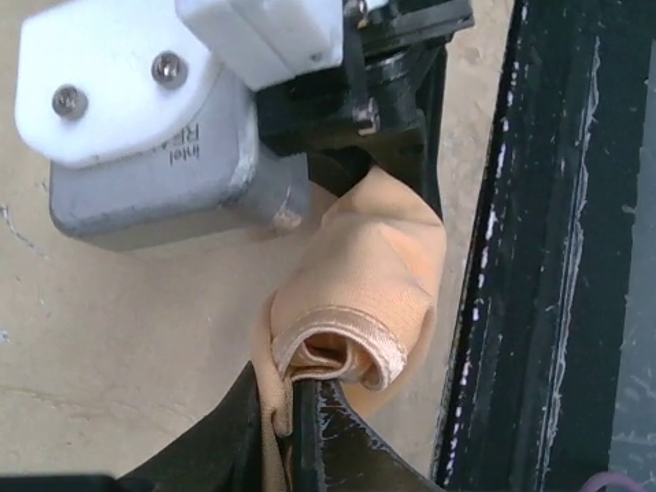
Okay, the spot at pixel (485,224) versus the spot at pixel (634,111): which one's closer to the camera?
the spot at pixel (485,224)

What's the camera depth reading for the spot at pixel (152,97)?
approximately 4 inches

So is the spot at pixel (408,272) further from the camera than 3 inches, would you say? Yes or no?
yes

With the spot at pixel (208,176) as zero, what's the depth of the spot at pixel (518,261)?
approximately 11 inches

how far is the spot at pixel (11,350) from the spot at pixel (408,272) in real life
approximately 8 inches

depth of the spot at pixel (11,350)
approximately 10 inches

